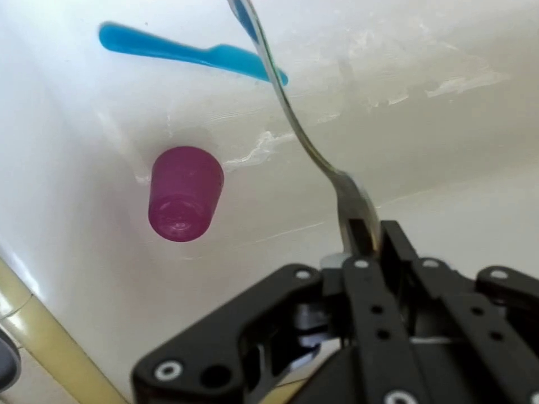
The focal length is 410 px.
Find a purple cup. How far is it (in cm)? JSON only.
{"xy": [188, 175], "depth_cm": 40.0}
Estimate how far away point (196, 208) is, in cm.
38.0
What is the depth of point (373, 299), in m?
0.10
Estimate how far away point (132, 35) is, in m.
0.37
